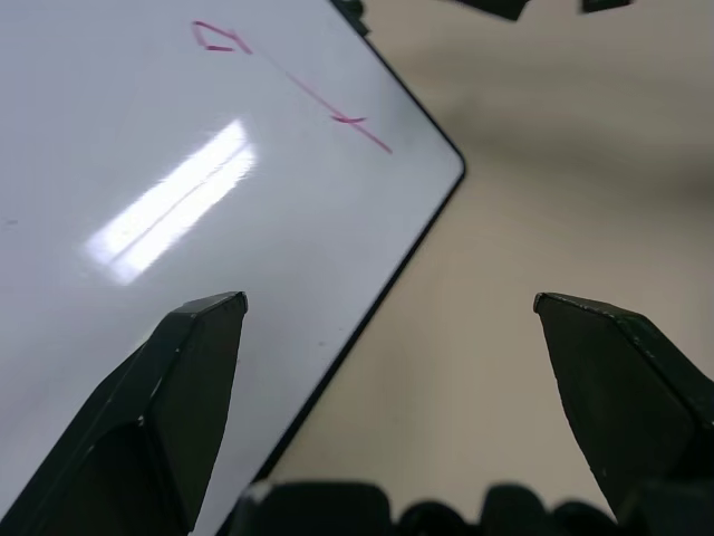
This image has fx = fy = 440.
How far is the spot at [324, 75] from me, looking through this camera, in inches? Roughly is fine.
9 inches
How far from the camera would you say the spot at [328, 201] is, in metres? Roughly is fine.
0.22 metres
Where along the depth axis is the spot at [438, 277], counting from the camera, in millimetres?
238 millimetres
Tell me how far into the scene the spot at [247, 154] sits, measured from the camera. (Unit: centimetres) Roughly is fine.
20 centimetres
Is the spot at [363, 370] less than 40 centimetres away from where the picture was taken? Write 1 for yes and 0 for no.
1
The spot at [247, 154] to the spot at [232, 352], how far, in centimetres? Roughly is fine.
13 centimetres
